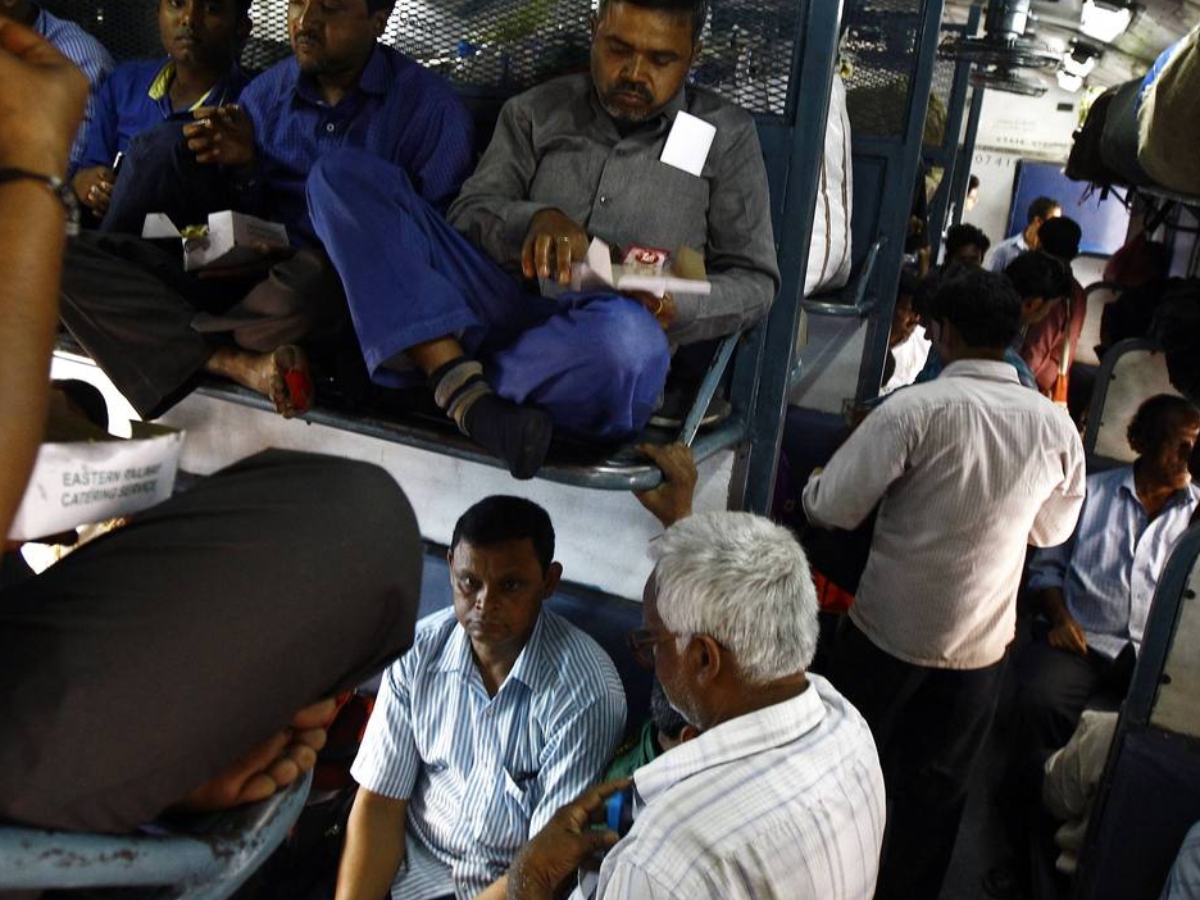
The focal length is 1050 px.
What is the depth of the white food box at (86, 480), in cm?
112.5
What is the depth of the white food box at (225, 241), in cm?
252.1
